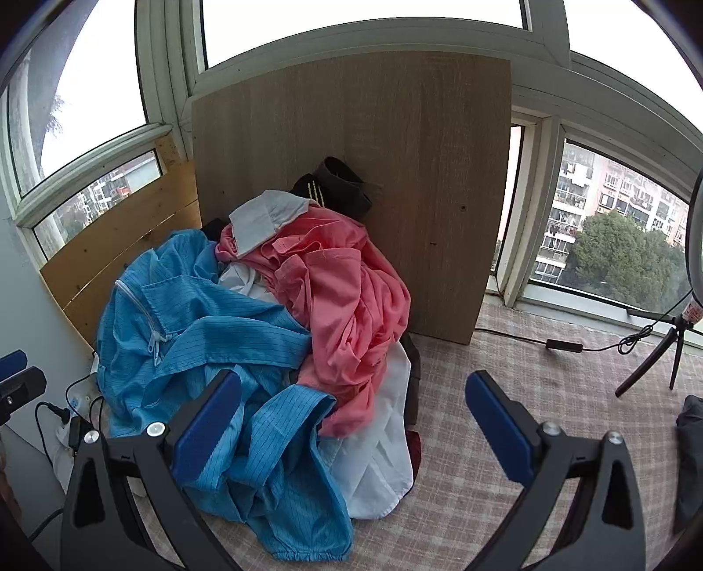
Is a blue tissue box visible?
No
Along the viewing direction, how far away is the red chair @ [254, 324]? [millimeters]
I can't tell, because I don't see any red chair.
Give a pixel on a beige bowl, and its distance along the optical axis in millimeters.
I'd need a view that shows the beige bowl, and this one doesn't.
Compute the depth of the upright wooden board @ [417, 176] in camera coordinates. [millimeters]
Approx. 282mm
